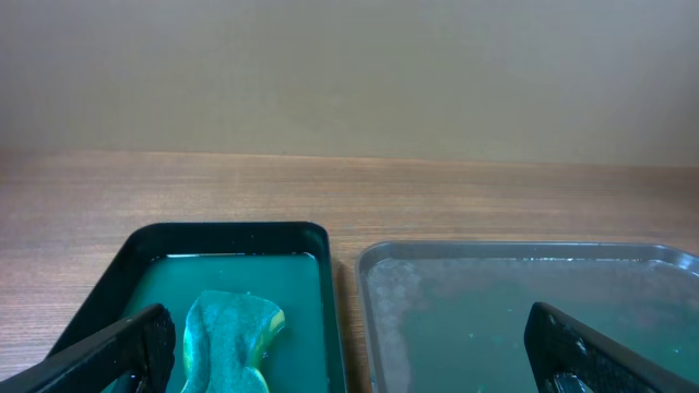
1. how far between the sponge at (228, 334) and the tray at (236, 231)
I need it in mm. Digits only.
124
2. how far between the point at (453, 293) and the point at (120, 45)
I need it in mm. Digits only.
547
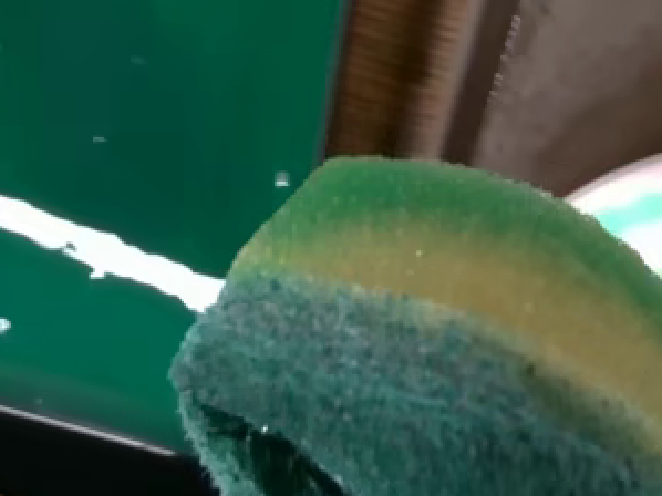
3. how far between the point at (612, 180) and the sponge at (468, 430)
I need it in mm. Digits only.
165
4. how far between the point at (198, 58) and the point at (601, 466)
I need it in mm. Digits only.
197
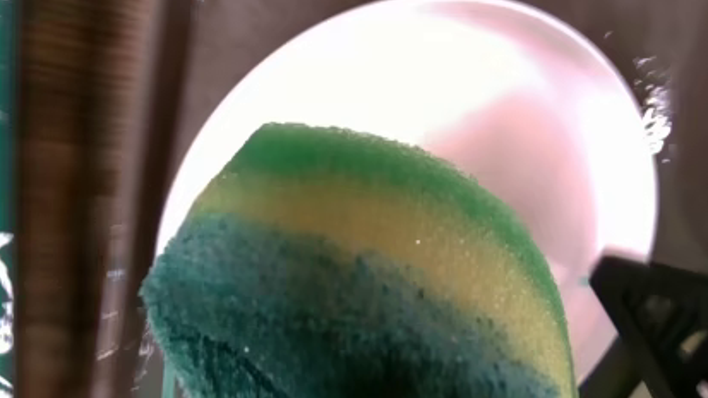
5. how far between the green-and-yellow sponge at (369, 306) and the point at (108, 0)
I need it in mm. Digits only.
140
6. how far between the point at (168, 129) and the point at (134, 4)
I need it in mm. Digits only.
37
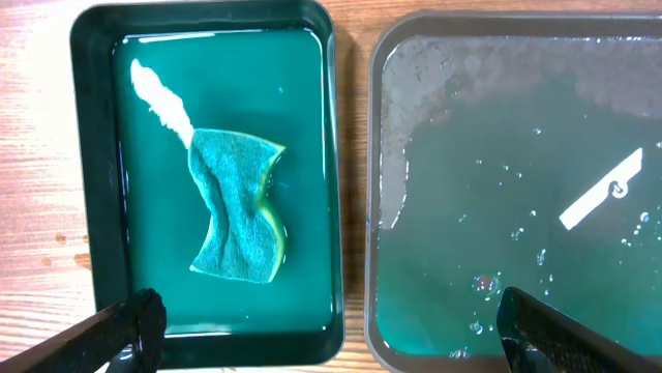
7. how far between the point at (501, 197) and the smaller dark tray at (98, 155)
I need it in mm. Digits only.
325
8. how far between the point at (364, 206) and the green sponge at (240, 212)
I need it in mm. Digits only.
101
